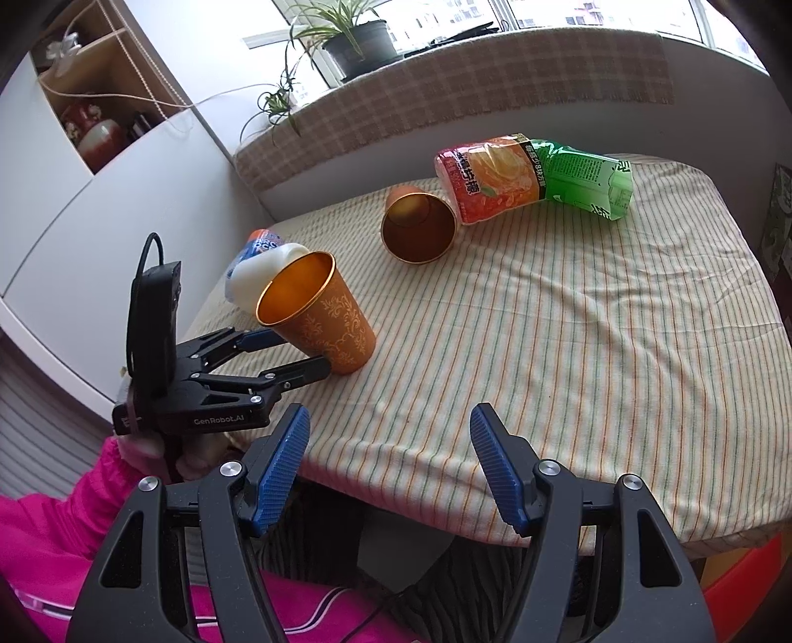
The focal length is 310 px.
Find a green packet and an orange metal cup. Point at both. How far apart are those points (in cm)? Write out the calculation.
Green packet: at (595, 184), depth ≈ 19.0 cm
Orange metal cup: at (309, 304), depth ≈ 18.6 cm
Difference in the image plane ≈ 24.4 cm
Depth difference = 19.0 − 18.6 = 0.4 cm
Straight-line distance = √(difference in the image plane² + depth difference²) = √(24.4² + 0.4²) = 24.4 cm
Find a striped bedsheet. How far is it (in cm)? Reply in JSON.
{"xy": [628, 344], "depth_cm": 15.1}
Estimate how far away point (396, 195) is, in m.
0.28
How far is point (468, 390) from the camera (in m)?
0.19
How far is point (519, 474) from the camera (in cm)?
7.0
